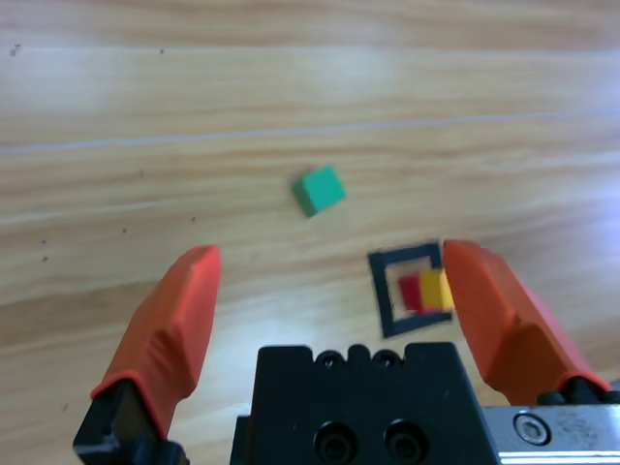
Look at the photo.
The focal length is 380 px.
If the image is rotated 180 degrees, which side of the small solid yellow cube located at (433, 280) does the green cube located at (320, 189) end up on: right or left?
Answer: right
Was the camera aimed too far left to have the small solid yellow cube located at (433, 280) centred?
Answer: yes
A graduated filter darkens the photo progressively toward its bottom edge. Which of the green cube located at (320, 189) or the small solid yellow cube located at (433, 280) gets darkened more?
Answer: the small solid yellow cube
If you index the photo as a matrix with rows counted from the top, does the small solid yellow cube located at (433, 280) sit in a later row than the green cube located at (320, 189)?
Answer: yes
